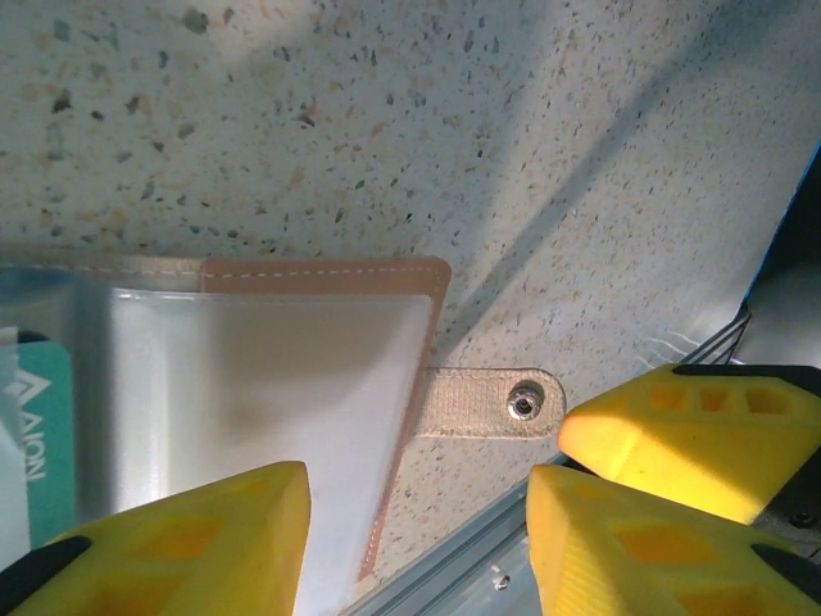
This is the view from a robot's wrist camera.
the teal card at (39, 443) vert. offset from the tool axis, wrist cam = 0.9 inches up.
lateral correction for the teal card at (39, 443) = Left.
